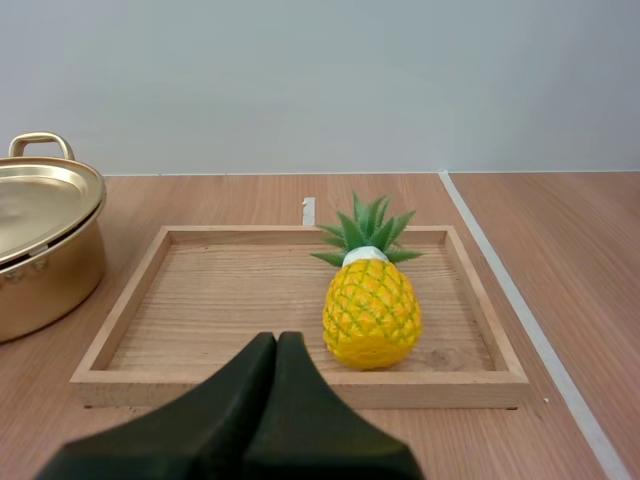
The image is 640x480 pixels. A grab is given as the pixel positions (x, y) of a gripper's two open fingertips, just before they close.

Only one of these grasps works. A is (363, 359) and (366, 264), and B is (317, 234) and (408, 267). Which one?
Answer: B

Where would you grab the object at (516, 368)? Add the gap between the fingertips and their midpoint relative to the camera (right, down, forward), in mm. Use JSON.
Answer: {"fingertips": [[305, 295], [406, 272]], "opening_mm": 74, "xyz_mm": [24, 27, 267]}

